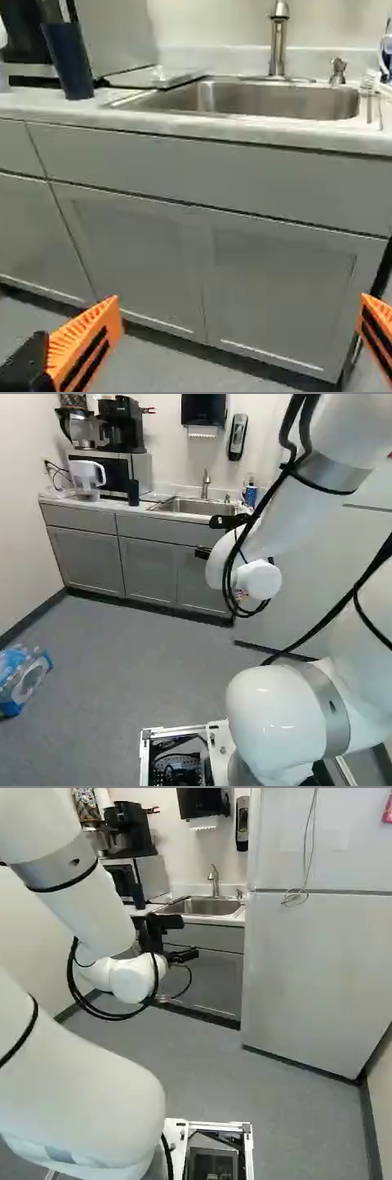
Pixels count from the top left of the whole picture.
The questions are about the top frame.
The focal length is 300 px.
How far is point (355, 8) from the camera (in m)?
0.873
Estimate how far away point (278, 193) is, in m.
0.628
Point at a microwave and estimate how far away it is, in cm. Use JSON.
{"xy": [106, 12], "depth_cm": 87.1}
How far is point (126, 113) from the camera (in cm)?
65.7
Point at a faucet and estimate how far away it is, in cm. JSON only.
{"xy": [279, 29], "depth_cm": 90.8}
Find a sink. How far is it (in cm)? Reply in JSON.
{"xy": [251, 101], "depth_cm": 95.1}
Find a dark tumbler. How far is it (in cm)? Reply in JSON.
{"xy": [67, 58], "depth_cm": 70.4}
